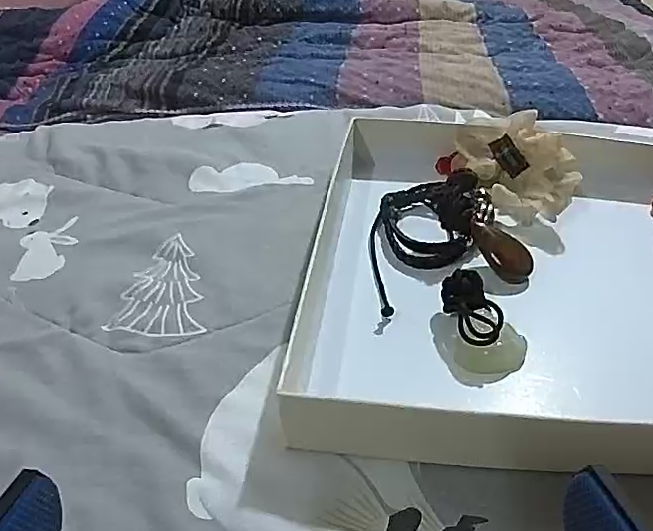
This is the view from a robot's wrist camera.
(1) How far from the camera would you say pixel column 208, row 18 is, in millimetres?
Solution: 1624mm
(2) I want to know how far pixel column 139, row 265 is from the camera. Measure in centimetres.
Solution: 33.0cm
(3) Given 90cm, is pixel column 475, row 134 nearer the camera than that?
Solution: Yes
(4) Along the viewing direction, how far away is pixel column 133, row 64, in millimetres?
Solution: 1385mm
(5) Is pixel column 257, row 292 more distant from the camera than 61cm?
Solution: No
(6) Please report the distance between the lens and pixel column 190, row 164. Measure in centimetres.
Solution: 41.3cm
